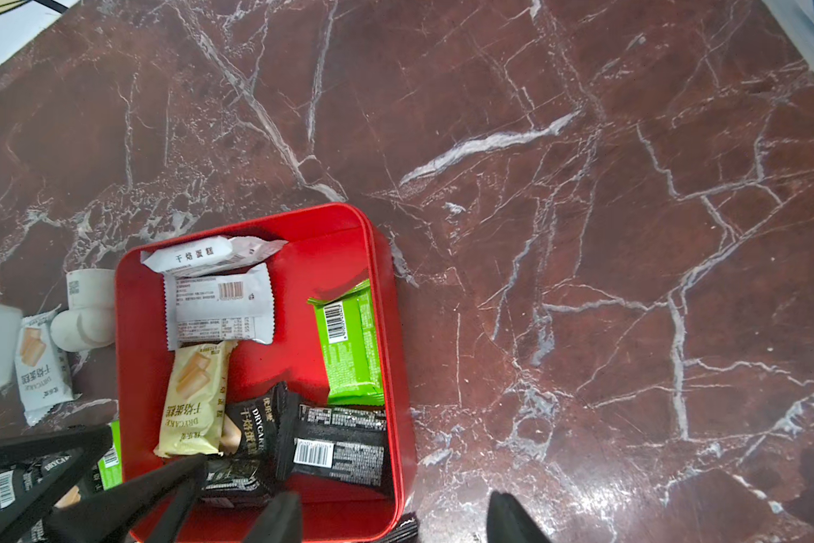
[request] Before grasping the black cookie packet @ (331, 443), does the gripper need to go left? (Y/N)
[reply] Y
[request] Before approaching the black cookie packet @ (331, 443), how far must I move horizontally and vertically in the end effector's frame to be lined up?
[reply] 4.3 cm to the left, then 10.0 cm down
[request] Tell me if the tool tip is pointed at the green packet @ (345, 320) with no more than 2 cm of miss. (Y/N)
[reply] N
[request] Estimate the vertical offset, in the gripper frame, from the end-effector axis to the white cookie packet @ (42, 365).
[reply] 9.7 cm down
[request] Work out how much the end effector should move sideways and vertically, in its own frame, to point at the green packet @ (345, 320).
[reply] 3.5 cm to the left, then 3.5 cm down
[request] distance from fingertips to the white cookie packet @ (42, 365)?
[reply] ~37.8 cm
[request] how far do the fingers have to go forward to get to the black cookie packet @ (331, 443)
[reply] ~11.8 cm
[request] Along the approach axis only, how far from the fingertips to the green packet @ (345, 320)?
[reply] ~16.2 cm
